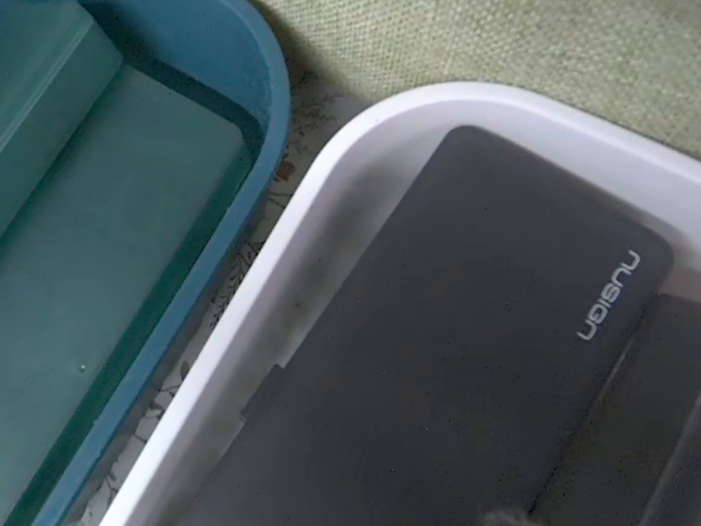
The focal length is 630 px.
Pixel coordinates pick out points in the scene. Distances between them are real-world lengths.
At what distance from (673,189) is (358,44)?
0.311ft

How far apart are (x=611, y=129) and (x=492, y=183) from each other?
0.109ft

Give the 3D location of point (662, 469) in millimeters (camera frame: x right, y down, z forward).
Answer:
(68, 43, 168)

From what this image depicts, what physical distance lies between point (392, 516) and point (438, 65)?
0.386ft

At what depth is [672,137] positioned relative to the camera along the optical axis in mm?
197

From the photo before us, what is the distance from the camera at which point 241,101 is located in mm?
239

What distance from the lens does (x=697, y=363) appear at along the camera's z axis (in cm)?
17.7

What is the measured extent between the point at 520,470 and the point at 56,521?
120 millimetres

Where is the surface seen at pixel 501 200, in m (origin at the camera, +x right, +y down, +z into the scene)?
(0.041, -0.018, 0.196)

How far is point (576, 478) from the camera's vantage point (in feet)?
0.570

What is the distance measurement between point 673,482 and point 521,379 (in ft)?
0.121

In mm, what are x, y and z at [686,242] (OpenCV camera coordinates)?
(93, -7, 209)

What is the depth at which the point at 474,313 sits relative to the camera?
0.187 meters

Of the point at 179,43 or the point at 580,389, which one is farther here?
the point at 179,43

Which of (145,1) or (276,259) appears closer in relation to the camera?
(276,259)

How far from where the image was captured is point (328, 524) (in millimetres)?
171

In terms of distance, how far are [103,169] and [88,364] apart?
67mm

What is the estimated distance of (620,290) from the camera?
0.626ft

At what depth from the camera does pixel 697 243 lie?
8.19 inches

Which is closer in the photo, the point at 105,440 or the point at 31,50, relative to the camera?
the point at 105,440

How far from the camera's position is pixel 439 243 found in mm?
192
